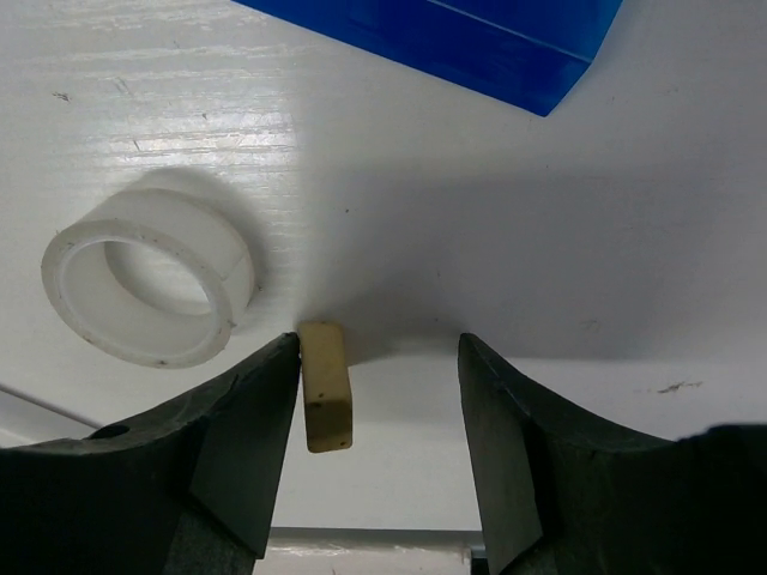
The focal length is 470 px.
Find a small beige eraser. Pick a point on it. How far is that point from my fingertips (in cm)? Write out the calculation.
Where the fingertips would meet: at (376, 343), depth ≈ 14.9 cm
Small beige eraser: at (326, 386), depth ≈ 13.0 cm
Ahead = object depth - fingertip depth = 13.0 - 14.9 = -1.9 cm
Right of the fingertips ≈ -1.3 cm
Down from the fingertips ≈ 0.9 cm
Straight-line distance = √(ahead² + right² + down²) = √((-1.9)² + (-1.3)² + 0.9²) = 2.5 cm
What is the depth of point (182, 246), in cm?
11.4
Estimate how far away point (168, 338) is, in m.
0.14
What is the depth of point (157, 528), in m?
0.06
